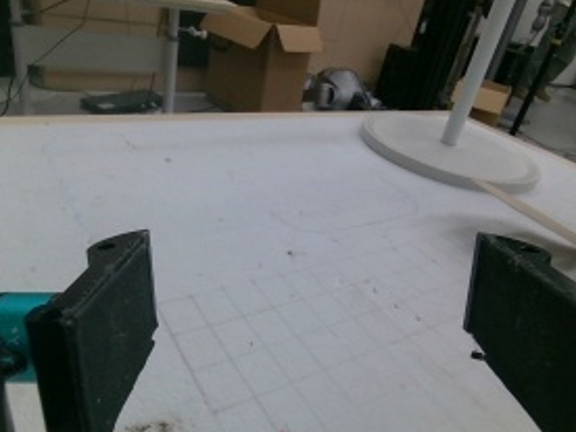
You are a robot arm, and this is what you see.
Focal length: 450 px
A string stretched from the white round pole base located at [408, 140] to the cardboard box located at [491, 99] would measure 2.189 m.
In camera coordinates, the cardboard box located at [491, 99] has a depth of 2.360 m.
